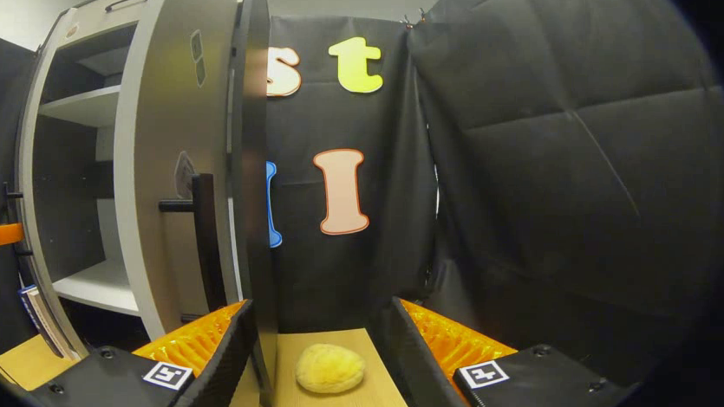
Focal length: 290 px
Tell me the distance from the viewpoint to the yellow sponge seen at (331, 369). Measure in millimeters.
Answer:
Roughly 496mm
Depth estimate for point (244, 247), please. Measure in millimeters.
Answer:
Roughly 336mm
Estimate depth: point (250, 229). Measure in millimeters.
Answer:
Roughly 374mm
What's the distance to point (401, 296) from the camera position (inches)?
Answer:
Roughly 34.7in
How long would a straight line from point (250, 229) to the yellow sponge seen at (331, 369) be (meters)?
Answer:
Roughly 0.393m
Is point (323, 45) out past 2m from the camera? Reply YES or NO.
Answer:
NO
